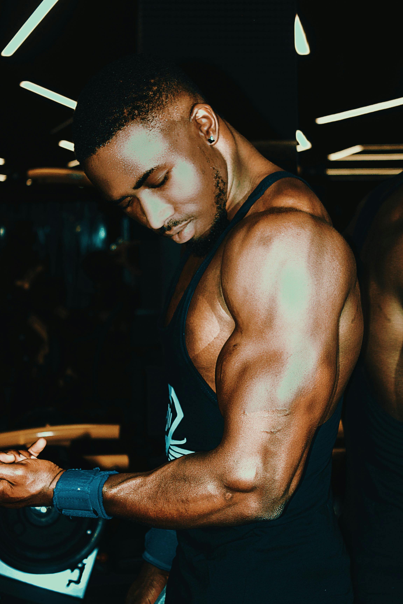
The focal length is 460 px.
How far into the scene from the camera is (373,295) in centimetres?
119

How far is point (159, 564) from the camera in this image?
1.34m

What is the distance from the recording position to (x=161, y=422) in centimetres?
277

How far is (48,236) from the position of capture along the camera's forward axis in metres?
8.55

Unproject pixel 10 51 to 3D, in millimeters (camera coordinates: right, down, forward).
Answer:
(-1324, -1735, 3178)

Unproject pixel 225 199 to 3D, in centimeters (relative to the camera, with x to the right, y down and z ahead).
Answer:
(6, -25, 112)

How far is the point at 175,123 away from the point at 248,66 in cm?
130

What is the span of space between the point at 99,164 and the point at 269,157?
1216 mm

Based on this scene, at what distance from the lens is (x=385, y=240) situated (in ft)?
3.86

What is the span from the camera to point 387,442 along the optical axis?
117 centimetres

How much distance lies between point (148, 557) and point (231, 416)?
80 cm

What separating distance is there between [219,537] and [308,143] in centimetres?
626

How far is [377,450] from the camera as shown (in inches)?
47.1

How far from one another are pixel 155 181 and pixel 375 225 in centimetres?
61

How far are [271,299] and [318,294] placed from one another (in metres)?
0.08

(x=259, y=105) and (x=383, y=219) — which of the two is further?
(x=259, y=105)

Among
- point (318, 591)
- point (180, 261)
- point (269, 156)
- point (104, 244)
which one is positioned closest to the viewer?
point (318, 591)

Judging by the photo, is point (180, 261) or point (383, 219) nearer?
point (383, 219)

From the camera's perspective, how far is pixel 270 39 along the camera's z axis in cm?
212

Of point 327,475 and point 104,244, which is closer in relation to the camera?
point 327,475

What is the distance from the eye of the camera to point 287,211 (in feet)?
2.84

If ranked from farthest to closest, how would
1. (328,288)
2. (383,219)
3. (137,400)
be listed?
(137,400) → (383,219) → (328,288)

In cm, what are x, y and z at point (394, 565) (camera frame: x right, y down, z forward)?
(48, 66, 115)
